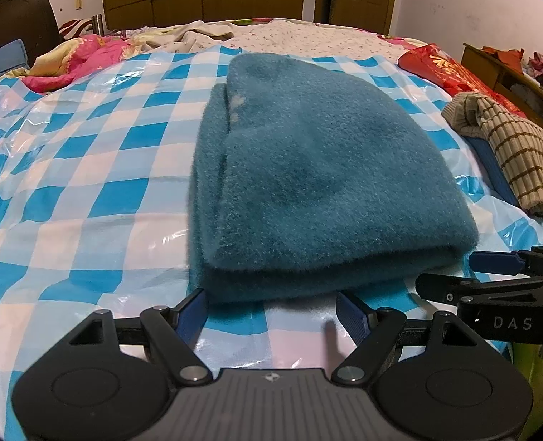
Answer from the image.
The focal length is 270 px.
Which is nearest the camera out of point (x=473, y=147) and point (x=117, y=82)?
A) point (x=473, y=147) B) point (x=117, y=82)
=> A)
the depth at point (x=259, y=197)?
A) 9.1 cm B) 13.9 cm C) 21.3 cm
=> B)
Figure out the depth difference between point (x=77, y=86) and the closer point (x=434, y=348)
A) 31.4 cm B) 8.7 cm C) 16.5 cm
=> A)
